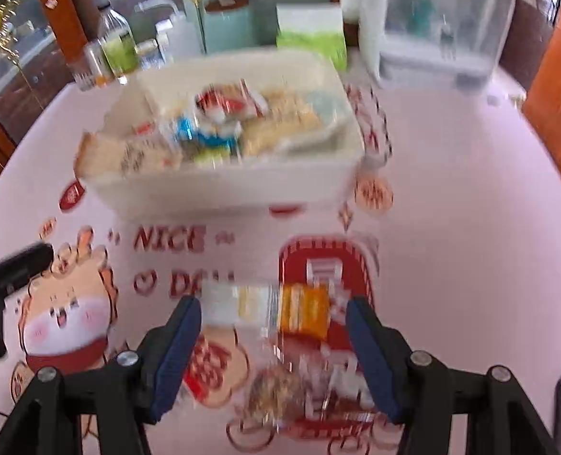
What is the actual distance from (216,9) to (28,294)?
0.56 m

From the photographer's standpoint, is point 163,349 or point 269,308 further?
point 269,308

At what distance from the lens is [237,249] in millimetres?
311

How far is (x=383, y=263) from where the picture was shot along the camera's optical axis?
0.29 metres

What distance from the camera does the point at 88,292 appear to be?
28.6 cm

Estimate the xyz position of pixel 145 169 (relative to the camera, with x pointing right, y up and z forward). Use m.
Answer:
(-0.147, 0.063, 0.292)

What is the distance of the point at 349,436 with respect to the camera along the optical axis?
20.9cm

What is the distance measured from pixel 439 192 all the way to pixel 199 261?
30.7cm

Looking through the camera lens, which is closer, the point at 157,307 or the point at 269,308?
the point at 269,308

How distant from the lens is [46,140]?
0.45 meters

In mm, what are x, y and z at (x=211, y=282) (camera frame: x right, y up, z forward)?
(-66, -53, 272)

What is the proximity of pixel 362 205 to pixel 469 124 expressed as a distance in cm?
29.4

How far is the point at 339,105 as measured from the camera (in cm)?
30.9

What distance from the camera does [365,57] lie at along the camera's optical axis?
47.0 centimetres

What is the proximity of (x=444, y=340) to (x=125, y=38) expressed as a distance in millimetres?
733

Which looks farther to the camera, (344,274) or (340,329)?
(344,274)

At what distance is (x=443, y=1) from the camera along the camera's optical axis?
0.992 ft

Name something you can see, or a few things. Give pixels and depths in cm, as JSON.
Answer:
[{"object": "white-and-orange snack packet", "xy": [268, 306], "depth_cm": 25.8}, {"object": "pink desk", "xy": [464, 230], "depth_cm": 30.9}, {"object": "white bin", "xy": [224, 182], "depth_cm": 28.3}, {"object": "green tissue pack", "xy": [311, 34], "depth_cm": 44.7}, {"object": "teal jar", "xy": [229, 24], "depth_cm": 42.9}]
